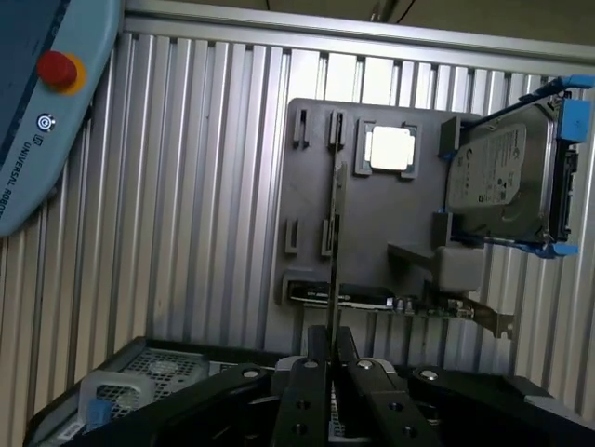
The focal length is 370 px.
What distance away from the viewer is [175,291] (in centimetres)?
38.8

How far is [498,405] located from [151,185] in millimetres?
370

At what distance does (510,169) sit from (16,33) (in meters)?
0.446

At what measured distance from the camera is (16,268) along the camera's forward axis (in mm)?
382

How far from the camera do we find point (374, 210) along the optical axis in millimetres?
382

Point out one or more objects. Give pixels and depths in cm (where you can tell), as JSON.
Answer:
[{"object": "holder", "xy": [372, 233], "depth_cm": 38.2}, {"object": "ram", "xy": [332, 242]}, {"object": "red button", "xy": [57, 68], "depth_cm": 31.9}]

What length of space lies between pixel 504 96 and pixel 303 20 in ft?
0.762

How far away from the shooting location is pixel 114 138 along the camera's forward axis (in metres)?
0.382

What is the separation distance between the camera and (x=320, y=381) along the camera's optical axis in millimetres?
98

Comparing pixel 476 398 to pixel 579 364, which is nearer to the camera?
pixel 476 398

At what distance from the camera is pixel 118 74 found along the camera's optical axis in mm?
380

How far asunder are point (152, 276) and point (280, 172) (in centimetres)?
17.4

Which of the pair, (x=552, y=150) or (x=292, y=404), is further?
(x=552, y=150)

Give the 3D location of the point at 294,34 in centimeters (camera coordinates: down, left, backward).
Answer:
(-20.6, 0.3, -38.9)

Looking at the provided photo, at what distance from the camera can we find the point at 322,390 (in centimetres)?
9.2

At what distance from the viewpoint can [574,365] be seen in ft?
1.315

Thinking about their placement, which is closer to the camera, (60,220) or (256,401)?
(256,401)

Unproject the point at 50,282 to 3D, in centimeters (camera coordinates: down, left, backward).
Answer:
(5.8, 26.1, -38.4)
